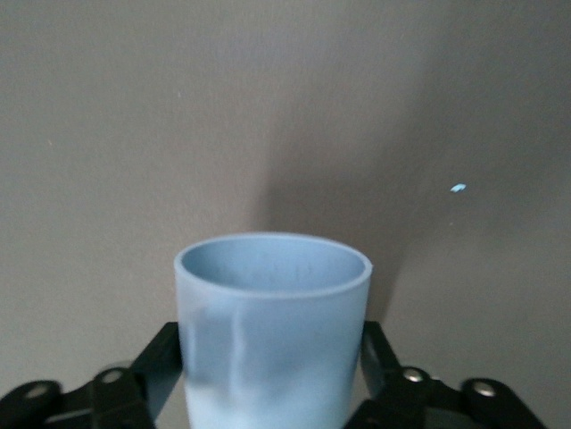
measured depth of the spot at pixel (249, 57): 18.9 cm
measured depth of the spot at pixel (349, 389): 13.9 cm
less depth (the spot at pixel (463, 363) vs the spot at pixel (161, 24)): the spot at pixel (161, 24)
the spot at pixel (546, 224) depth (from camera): 19.9 cm
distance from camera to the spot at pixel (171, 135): 19.9 cm
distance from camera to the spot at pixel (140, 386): 11.4 cm
